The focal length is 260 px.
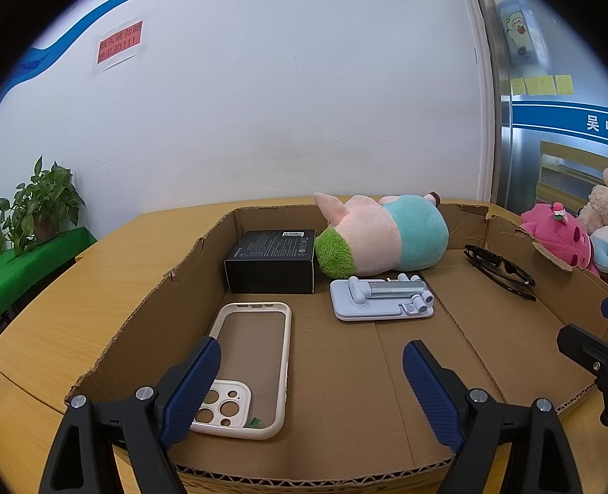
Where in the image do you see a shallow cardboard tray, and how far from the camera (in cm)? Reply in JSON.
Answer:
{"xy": [113, 347], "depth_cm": 10.3}

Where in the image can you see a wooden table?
[58, 314]

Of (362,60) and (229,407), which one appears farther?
(362,60)

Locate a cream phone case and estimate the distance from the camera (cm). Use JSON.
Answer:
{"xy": [249, 356], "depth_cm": 20.1}

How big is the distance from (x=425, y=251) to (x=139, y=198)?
0.94m

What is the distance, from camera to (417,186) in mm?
830

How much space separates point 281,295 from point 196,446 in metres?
0.19

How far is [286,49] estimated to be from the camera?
2.106 ft

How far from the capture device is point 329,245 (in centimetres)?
28.6

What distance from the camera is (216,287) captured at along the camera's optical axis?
0.27m

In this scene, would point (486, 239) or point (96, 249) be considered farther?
point (96, 249)

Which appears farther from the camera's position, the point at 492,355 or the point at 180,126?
the point at 180,126

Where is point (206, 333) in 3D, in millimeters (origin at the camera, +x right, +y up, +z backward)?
(-95, -82, -227)

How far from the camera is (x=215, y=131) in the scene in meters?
0.74

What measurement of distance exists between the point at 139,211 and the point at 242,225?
2.329 feet

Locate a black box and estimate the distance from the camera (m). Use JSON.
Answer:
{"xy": [274, 266], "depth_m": 0.277}

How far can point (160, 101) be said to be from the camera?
0.68 metres

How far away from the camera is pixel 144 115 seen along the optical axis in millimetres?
691

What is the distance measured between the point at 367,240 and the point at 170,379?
0.803 ft

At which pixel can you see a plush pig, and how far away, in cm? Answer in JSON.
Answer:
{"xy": [381, 238], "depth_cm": 28.1}

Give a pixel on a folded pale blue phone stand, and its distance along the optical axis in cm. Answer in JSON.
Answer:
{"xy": [381, 301], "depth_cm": 24.5}

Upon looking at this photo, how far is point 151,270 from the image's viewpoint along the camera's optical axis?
375mm

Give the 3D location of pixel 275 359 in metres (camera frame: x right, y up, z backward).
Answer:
(-0.024, -0.092, -0.197)
